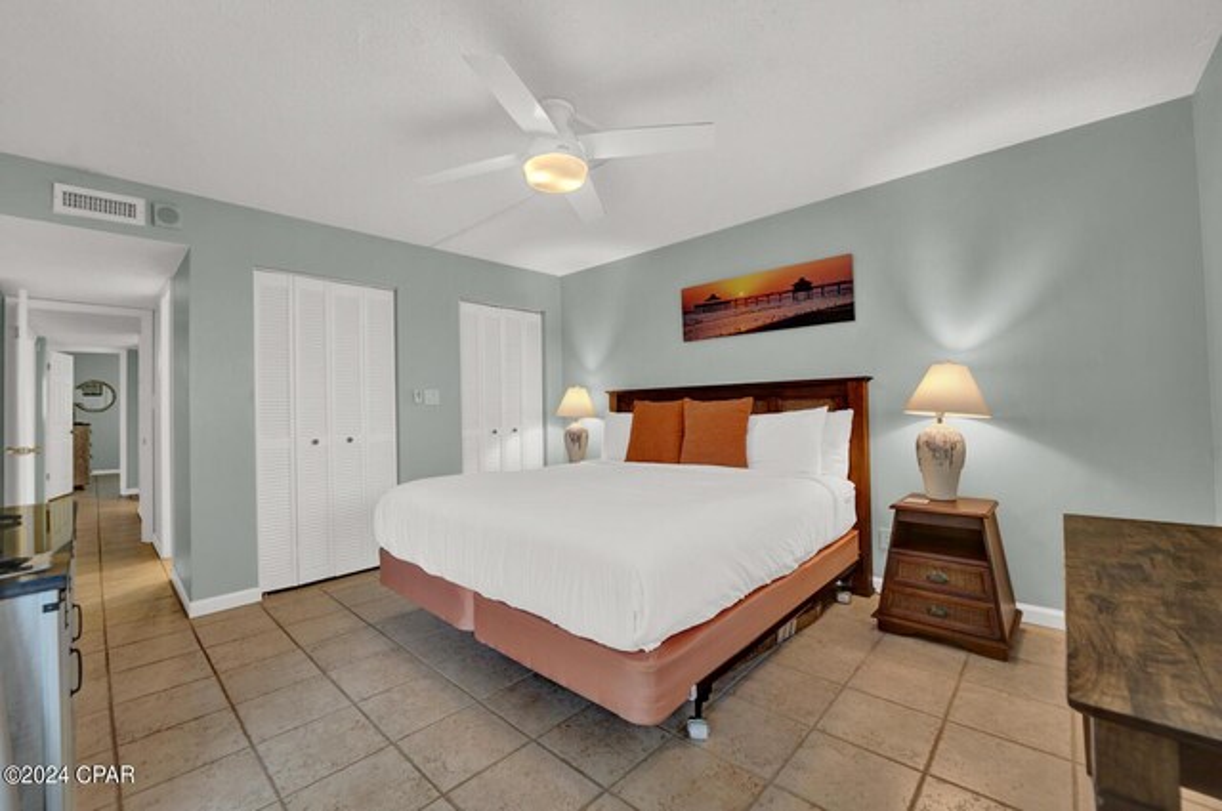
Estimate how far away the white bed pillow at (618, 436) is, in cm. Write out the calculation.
Edges: (619, 412), (614, 461)
Physical span ≈ 39.5 cm
Span in pixels = √((619 - 614)² + (461 - 412)²) = 49 px
Focal length ≈ 520 px
Depth = focal length × physical span / span in pixels = 520 × 39.5 / 49 = 419.2 cm
